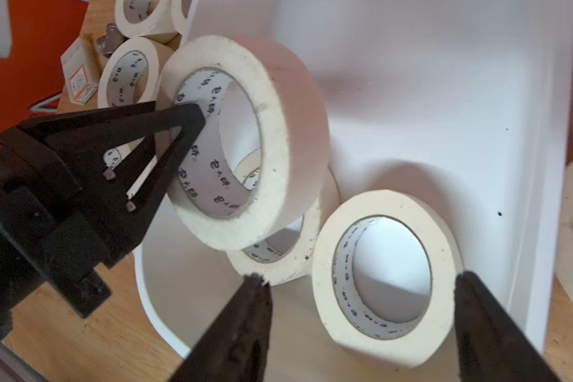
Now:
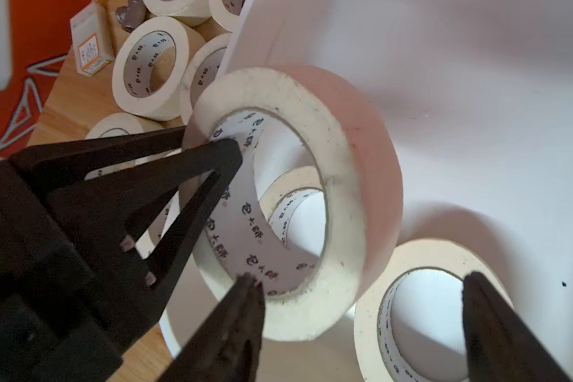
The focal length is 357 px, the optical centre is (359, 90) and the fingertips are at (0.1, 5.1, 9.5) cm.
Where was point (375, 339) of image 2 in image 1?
[331, 287]
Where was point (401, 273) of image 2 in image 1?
[353, 222]
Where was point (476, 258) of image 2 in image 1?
[420, 203]
